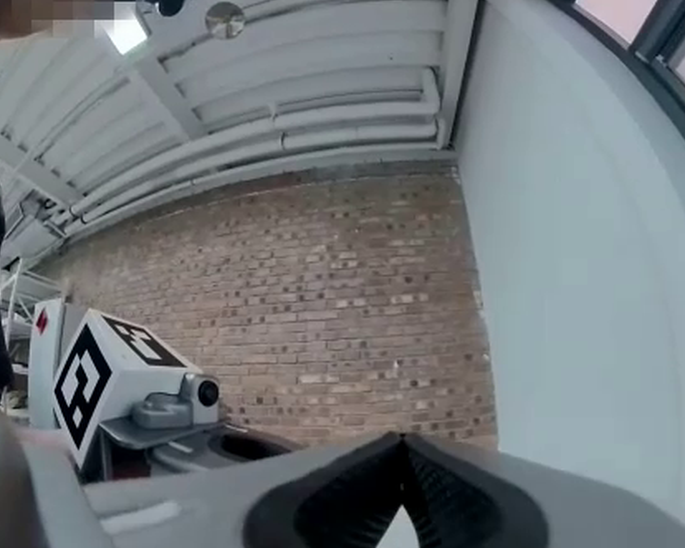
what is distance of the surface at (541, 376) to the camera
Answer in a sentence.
Measured from the camera, the surface at (541, 376) is 65 cm away.
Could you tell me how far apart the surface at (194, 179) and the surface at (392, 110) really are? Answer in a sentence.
The surface at (194, 179) and the surface at (392, 110) sit about 157 cm from each other.
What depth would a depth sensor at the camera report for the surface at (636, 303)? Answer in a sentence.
The picture puts the surface at (636, 303) at a depth of 28 cm.
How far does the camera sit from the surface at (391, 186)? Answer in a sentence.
The camera is separated from the surface at (391, 186) by 169 cm.
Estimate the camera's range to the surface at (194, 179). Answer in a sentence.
Relative to the camera, the surface at (194, 179) sits at a depth of 192 cm.
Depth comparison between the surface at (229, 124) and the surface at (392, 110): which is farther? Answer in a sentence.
Depth comparison of the surface at (229, 124) and the surface at (392, 110): the farther is the surface at (229, 124).
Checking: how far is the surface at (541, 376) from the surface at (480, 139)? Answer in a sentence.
The straight-line distance between the surface at (541, 376) and the surface at (480, 139) is 125 cm.
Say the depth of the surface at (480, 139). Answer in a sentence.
From the viewpoint of this photo, the surface at (480, 139) is 117 cm away.
